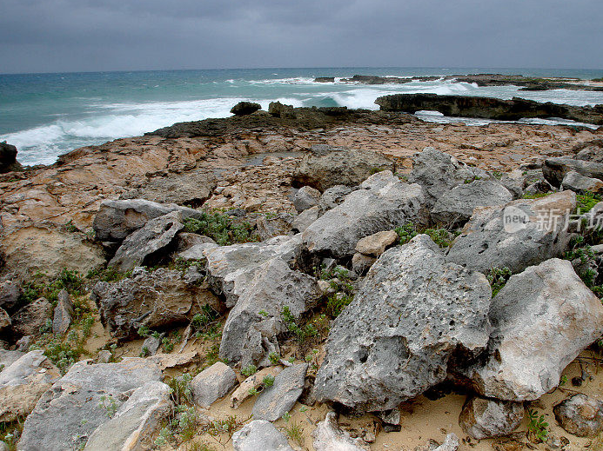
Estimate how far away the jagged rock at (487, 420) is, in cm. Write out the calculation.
Edge pixels: (459, 414), (520, 423)
Actual size ≈ 36.4 cm
Apparent size = √((520 − 459)² + (423 − 414)²) = 62 px
Focal length ≈ 370 px
Distance from the camera = focal length × actual size ÷ apparent size = 370 × 36.4 ÷ 62 = 217.2 cm
